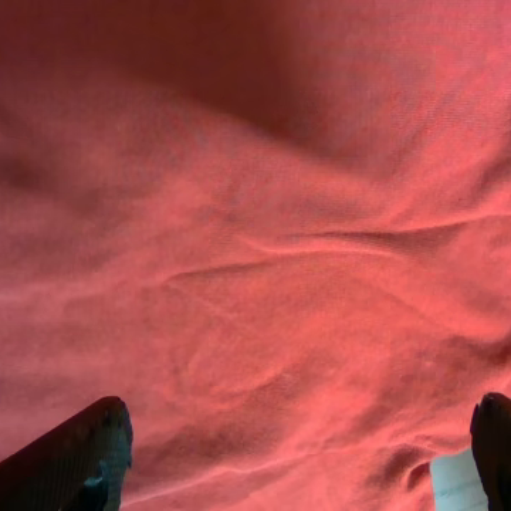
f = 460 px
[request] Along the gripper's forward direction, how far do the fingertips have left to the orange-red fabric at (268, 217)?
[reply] Approximately 73 mm
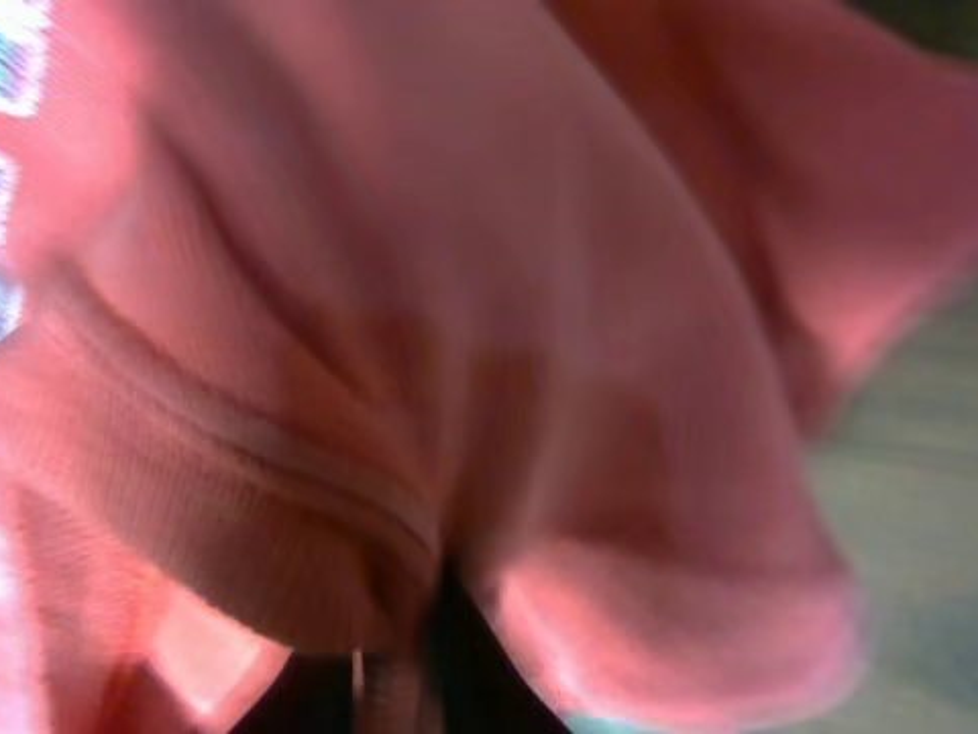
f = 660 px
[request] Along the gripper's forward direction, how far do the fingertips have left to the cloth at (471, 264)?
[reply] Approximately 42 mm
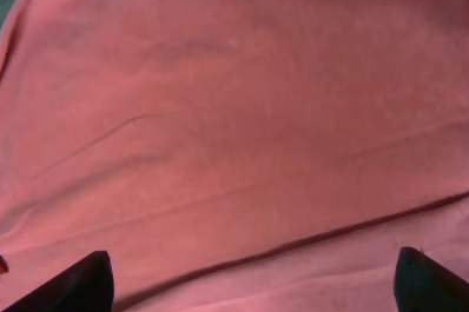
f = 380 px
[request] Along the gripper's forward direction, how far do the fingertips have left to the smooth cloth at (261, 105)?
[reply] Approximately 135 mm
